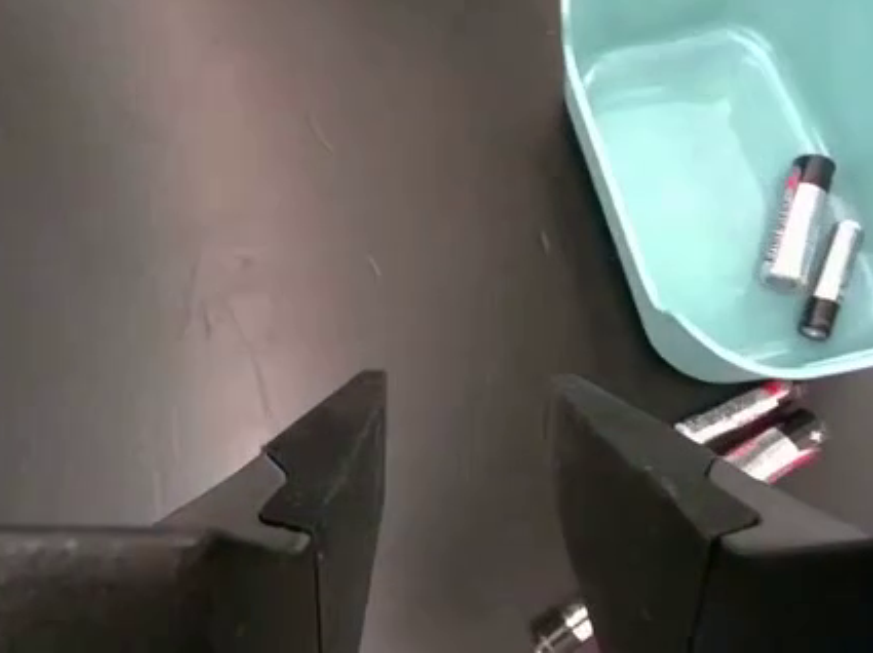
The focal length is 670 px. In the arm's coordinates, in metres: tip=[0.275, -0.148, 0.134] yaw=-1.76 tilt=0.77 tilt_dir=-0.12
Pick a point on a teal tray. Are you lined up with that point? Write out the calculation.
Teal tray: pixel (761, 50)
Going straight down, the gripper lands at: (462, 502)
Gap right in the image ≈ 0.126 m
Gap up in the image ≈ 0.169 m
Image right, in the arm's axes = (cos(yaw), sin(yaw)) = (cos(-1.76), sin(-1.76)) = (-0.188, -0.982)
Image up, in the arm's axes = (-sin(yaw), cos(yaw)) = (0.982, -0.188)
Move = gap right * image right + gap up * image up = 0.126 * (-0.188, -0.982) + 0.169 * (0.982, -0.188) = (0.142, -0.156) m
Target = tip + move = (0.275, -0.148) + (0.142, -0.156) = (0.417, -0.304) m
Distance to move = sqrt(0.142^2 + (-0.156)^2) = 0.211 m
Lined up (within 0.02 m)? 0.211 >= 0.02, so no
